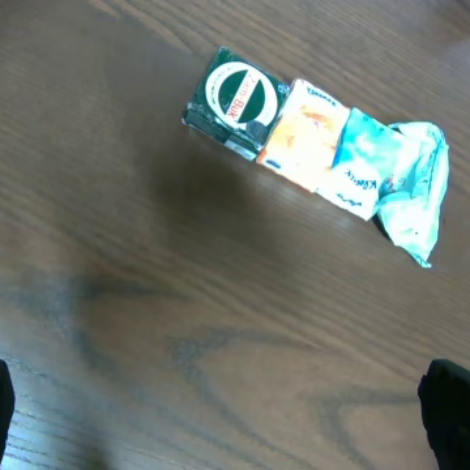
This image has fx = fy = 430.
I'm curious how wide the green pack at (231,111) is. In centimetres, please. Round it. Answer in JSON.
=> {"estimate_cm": 6}
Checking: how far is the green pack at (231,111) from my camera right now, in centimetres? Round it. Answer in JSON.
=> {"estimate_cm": 30}
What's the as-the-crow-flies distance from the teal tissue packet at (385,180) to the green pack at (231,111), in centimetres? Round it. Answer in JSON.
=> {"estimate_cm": 13}
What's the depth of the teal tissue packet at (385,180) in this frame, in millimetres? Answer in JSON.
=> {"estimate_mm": 321}
